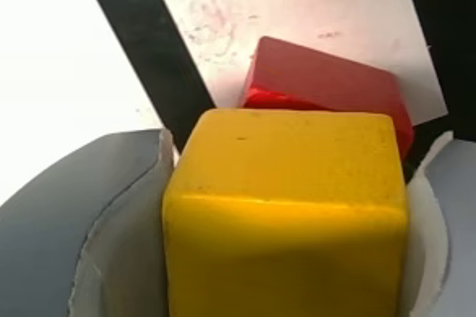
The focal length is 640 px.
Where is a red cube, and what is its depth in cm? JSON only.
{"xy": [332, 86], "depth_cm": 16.1}
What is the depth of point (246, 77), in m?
0.181
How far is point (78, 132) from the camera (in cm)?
20.6
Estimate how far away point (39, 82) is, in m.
0.199
